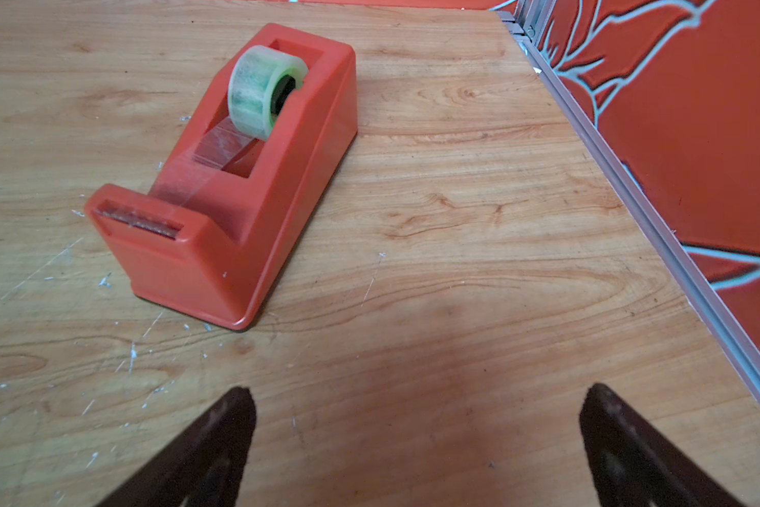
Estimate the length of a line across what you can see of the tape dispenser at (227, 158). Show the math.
True size ≈ 15.2 cm
Edges: (149, 300), (298, 30)
Size in the image = √((298 − 149)² + (300 − 30)²) = 308 px
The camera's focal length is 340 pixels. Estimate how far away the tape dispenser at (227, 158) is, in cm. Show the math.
Distance = focal length × true size ÷ size in the image = 340 × 15.2 ÷ 308 = 16.8 cm
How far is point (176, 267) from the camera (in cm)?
13.6
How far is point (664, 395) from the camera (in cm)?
18.0
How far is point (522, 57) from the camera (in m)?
0.38
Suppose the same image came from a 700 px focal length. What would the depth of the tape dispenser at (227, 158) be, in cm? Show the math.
Distance = focal length × true size ÷ size in the image = 700 × 15.2 ÷ 308 = 34.5 cm
